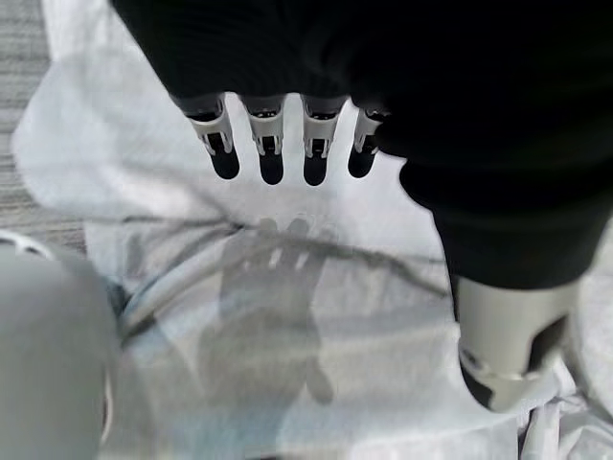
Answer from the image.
depth check: the spot at 426,389 vs the spot at 507,317, which is farther
a) the spot at 426,389 b) the spot at 507,317
a
depth check: the spot at 466,396 vs the spot at 17,353, which is farther
a) the spot at 17,353 b) the spot at 466,396
b
depth check: the spot at 336,423 vs the spot at 512,268, which is farther
a) the spot at 336,423 b) the spot at 512,268
a
camera to the spot at 241,48 distance pls
a) 68 mm b) 14 mm c) 31 mm
a
